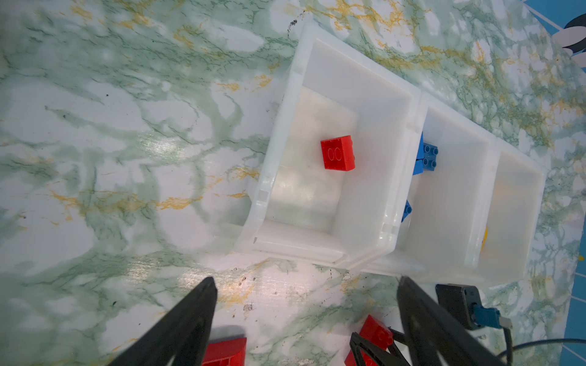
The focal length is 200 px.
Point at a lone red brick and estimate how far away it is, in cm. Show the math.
Pixel: (338, 153)
Edge pixels: (335, 138), (341, 170)
Span in the image = sqrt((341 - 335)^2 + (170 - 138)^2) = 33 px
Real span ≈ 3.3 cm
Depth = focal length * real span / span in the image = 200 * 3.3 / 33 = 20.0 cm
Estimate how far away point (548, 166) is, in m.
0.43
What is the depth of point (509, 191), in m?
0.30
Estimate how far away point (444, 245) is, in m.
0.24
